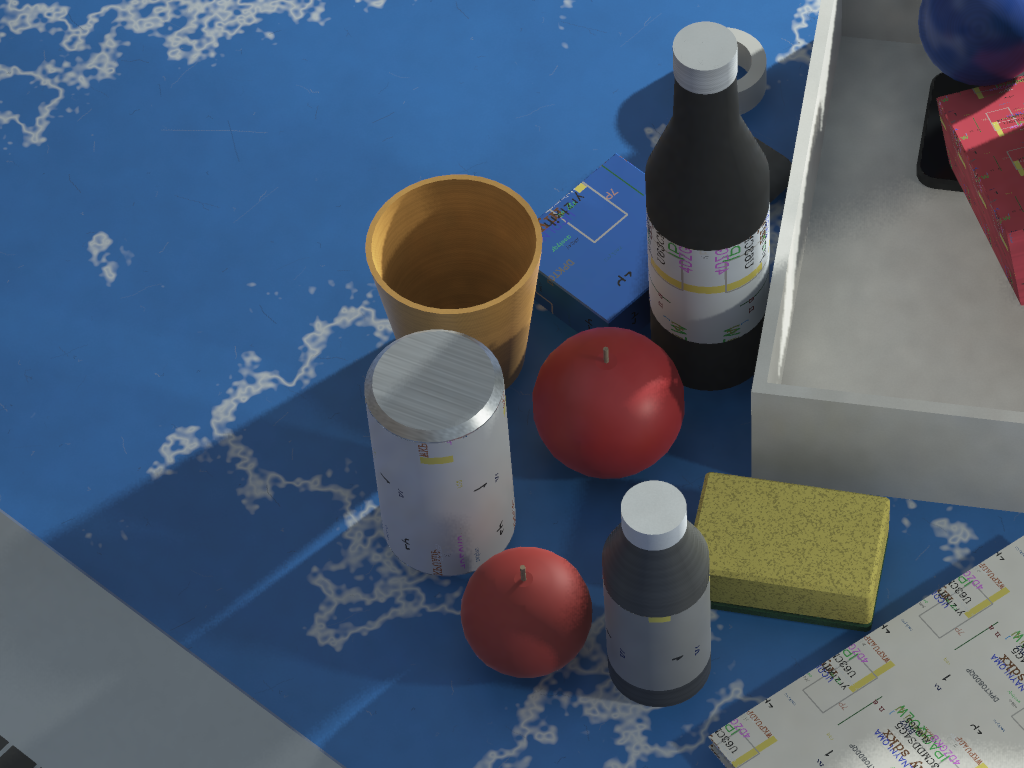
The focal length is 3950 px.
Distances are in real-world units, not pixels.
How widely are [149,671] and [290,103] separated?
0.370 meters

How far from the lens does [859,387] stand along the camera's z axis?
199.5cm

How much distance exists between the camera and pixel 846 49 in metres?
2.128

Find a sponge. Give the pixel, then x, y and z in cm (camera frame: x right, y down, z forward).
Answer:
(793, 550), at (13.5, 8.0, 190.3)

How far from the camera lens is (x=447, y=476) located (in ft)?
6.137

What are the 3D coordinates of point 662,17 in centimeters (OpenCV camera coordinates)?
(8.2, -19.9, 215.2)

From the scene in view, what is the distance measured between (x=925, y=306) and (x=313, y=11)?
1.272 ft

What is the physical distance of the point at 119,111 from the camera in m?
2.132

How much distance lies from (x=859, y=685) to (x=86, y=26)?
1.958 feet

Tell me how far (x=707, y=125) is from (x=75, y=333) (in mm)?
381

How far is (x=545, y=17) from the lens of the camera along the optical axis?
215.6cm

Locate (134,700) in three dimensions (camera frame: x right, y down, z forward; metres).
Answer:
(-0.181, 0.152, 1.897)

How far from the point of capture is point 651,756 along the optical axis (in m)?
1.878

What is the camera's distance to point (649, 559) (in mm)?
1808

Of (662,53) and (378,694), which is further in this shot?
(662,53)

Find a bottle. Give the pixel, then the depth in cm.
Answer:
(657, 598), 181.8 cm

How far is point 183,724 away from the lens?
1888mm

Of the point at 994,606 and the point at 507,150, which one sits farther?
the point at 507,150
